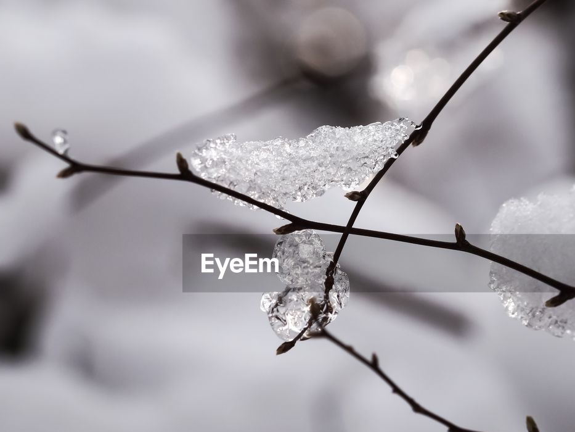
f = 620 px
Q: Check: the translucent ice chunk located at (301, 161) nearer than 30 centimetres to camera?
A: yes
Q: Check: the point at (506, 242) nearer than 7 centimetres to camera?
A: no
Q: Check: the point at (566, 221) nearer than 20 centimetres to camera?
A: yes
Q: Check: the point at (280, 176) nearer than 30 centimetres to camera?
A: yes
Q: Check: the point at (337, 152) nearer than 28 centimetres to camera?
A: yes
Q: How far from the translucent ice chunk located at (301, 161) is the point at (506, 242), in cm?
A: They're about 5.4 centimetres apart.
